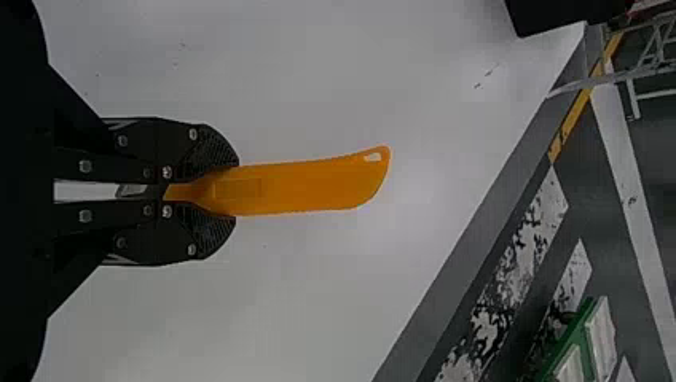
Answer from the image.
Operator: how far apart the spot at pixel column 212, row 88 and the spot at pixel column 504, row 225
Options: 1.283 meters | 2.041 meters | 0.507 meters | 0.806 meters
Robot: 2.041 meters
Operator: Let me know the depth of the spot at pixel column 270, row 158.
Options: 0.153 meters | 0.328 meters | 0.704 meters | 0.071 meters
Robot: 0.328 meters
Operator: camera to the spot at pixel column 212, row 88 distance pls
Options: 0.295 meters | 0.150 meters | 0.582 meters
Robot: 0.295 meters
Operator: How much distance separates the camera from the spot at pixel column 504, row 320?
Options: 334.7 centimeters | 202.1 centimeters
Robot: 202.1 centimeters
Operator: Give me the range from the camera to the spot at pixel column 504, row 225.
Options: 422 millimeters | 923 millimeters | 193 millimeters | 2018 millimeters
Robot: 2018 millimeters
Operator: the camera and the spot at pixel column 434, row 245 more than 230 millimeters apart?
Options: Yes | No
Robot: Yes
